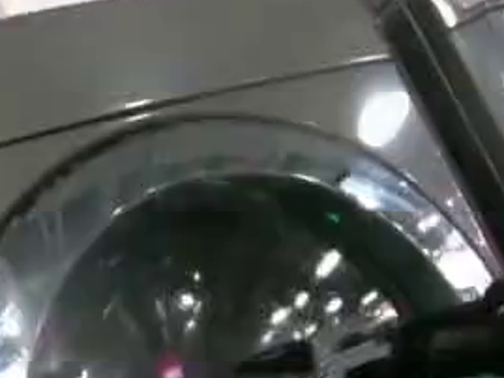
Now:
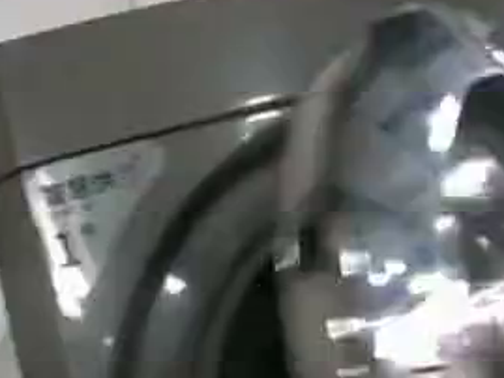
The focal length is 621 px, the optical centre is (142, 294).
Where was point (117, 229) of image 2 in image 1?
out of view
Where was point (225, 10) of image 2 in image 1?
[41, 30]
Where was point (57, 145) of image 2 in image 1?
out of view
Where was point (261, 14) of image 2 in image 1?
[76, 34]
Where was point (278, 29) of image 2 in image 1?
[93, 49]
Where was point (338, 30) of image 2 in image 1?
[152, 50]
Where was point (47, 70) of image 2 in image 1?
out of view
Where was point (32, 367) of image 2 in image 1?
out of view
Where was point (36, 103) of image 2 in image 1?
out of view
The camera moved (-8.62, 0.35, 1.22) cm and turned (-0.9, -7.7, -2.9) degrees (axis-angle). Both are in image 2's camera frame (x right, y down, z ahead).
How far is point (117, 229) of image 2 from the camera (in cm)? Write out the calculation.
In image 1: out of view, so can't triangulate
Estimated depth ~ 54.6 cm
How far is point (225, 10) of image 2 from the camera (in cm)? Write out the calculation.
In image 1: (41, 30)
Lens distortion: small
Without the rotation = (41, 30) rotated by (0.9, 7.7, 2.9) degrees = (139, 19)
Parallax in x = 139 - 225 = -86 px
Pixels from centre = 139 - 142 = -3 px
Depth = (focal length * move right - pixels from centre * move ahead) / parallax = (621 * (-8.62) - (-3) * 1.22) / (-86) = (-5353.02 - (-3.66)) / (-86) = -5349.36 / (-86) = 62.2 cm
